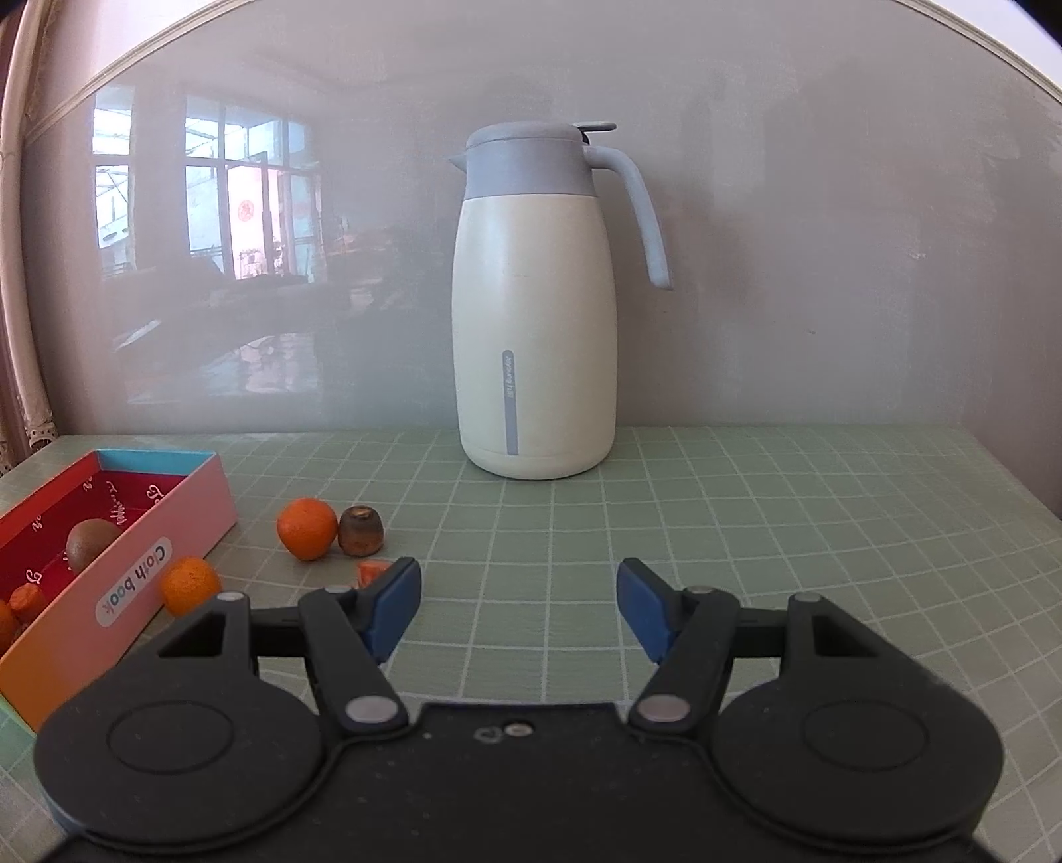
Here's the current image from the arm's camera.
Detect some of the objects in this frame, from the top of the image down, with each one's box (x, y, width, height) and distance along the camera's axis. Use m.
white thermos jug: [451, 121, 219, 358]; 0.324 m
orange fruit: [276, 498, 62, 64]; 0.274 m
brown round fruit: [338, 505, 46, 52]; 0.285 m
orange fruit: [159, 557, 63, 60]; 0.217 m

